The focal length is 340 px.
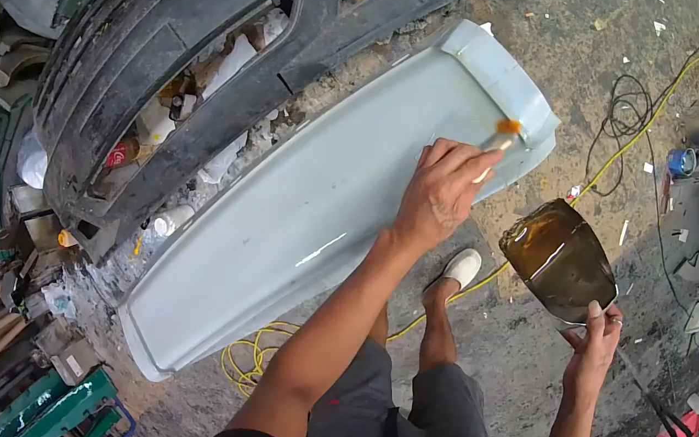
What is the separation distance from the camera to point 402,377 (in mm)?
1327

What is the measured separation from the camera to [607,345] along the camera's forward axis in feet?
0.997

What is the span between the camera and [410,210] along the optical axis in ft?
1.245

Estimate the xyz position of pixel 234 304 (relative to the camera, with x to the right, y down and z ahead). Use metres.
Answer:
(-0.219, 0.162, 0.599)

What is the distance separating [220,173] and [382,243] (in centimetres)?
96.7

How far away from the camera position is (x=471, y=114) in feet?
1.419

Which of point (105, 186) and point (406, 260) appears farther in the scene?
point (105, 186)

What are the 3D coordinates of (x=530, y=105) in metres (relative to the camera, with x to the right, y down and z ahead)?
(0.245, -0.154, 0.394)

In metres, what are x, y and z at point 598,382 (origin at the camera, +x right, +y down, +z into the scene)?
(0.304, 0.213, 0.299)

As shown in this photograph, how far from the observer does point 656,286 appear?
1.055 metres

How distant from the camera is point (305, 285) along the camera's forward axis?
0.610m

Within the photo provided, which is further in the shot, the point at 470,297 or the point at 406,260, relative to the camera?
the point at 470,297

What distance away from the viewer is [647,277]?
1.059 meters

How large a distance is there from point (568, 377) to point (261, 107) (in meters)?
0.826

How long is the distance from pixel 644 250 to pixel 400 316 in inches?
44.27

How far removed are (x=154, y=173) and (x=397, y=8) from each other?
778 millimetres

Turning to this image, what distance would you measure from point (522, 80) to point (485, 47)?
7.0 centimetres

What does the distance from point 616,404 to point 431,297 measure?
145.1cm

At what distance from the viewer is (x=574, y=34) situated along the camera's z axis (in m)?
0.907

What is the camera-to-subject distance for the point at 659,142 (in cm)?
92.4
